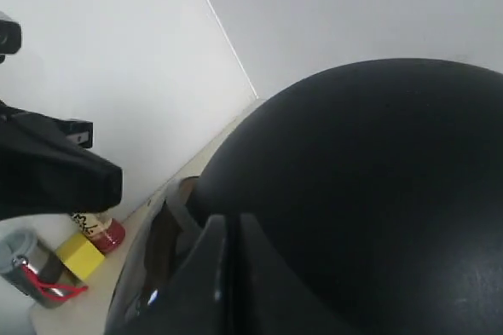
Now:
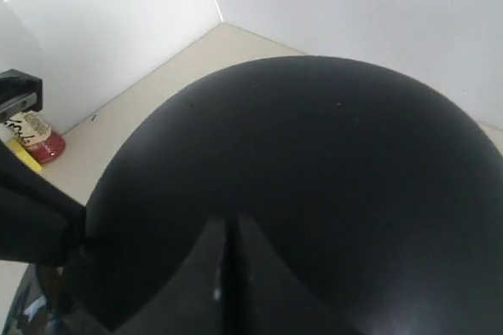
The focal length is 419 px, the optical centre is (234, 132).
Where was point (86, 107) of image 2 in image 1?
[141, 194]
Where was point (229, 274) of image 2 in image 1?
on the gripper
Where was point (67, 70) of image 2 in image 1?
[124, 160]
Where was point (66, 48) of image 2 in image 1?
[122, 140]
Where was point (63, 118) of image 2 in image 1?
[123, 205]
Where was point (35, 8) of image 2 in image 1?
[95, 108]
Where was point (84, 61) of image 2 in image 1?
[138, 151]
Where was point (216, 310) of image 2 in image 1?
on the gripper
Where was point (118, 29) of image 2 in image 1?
[165, 118]
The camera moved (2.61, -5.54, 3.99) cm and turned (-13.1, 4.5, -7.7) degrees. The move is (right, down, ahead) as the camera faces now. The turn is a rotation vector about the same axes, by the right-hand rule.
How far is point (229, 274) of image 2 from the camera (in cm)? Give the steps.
Same point in image 1: it moves with the camera, so can't triangulate
Estimated depth ≈ 9.4 cm
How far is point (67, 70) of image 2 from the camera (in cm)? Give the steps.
Same point in image 1: (124, 160)
Lens distortion: small
Without the rotation = (124, 160) rotated by (13.1, -4.5, 7.7) degrees = (90, 45)
Shift in y = 45 - 70 = -25 px
Pixels from centre = 45 - 132 = -87 px
Depth = (focal length × move down - pixels from centre × move ahead) / shift = (419 × (-5.54) - (-87) × 3.99) / (-25) = (-2321.26 - (-347.13)) / (-25) = -1974.13 / (-25) = 79.0 cm
